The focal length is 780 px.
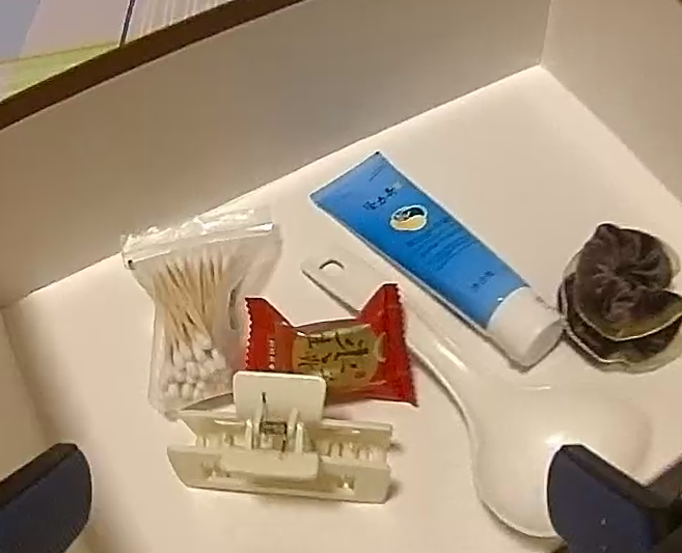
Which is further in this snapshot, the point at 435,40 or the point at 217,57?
the point at 435,40

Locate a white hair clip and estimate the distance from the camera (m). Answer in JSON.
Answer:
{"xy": [284, 452], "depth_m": 0.279}

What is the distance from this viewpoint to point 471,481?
1.015 ft

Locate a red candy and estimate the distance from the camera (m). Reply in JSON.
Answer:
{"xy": [331, 349], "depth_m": 0.312}

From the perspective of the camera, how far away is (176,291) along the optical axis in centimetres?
34.2

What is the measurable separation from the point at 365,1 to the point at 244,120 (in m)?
0.080

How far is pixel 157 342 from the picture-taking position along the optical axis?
324mm

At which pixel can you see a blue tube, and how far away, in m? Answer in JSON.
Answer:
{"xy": [425, 250], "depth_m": 0.353}

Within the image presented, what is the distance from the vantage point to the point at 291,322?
0.324m

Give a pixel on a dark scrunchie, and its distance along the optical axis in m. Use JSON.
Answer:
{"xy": [627, 307], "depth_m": 0.312}

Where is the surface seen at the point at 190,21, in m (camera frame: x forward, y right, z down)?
(0.305, -0.062, -0.106)

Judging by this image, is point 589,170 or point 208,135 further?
point 589,170

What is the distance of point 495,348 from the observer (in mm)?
343

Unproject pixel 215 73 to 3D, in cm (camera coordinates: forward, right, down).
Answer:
(32.9, -5.5, -8.9)

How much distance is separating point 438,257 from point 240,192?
111 mm

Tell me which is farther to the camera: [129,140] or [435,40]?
[435,40]

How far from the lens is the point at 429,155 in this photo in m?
0.407

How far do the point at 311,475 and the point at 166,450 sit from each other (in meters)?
0.085

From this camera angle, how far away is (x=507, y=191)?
0.393 meters

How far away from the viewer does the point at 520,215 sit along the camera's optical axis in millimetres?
384

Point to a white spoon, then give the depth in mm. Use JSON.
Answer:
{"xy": [502, 437], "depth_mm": 309}

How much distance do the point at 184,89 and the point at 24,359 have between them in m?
0.150
